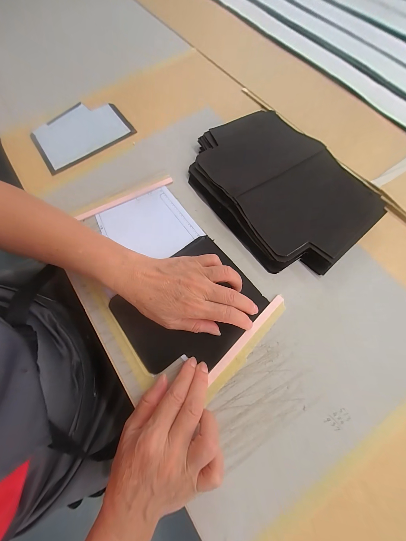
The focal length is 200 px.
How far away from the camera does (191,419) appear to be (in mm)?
199

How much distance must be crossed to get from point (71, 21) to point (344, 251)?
119.3 centimetres

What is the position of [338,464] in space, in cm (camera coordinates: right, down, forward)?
(14.2, 20.3, 21.3)

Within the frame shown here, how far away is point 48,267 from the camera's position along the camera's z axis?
409 mm

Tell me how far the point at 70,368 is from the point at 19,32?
4.098 feet

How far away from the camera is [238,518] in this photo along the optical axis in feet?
0.670

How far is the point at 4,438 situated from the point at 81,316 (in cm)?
21.4

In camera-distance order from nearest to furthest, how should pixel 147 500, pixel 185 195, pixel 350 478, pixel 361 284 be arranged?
pixel 147 500
pixel 350 478
pixel 361 284
pixel 185 195

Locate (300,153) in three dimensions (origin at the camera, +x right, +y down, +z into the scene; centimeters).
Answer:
(14.6, -17.6, 30.4)

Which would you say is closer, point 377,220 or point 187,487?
point 187,487

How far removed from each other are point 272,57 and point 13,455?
2.500 ft

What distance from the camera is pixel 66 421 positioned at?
0.858 feet

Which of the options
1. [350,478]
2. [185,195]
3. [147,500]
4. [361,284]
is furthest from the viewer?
[185,195]

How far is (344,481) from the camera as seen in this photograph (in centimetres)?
21.0

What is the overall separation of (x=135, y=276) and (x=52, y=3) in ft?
3.756

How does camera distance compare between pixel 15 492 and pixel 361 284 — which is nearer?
pixel 15 492

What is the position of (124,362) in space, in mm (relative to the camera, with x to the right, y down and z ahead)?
(-98, 115, 255)

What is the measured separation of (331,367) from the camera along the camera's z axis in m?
0.245

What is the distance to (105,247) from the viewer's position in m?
0.235

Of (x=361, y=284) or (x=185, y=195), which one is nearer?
(x=361, y=284)

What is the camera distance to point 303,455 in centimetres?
21.8

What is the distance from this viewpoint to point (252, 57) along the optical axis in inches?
19.66

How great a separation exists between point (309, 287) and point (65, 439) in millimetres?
368
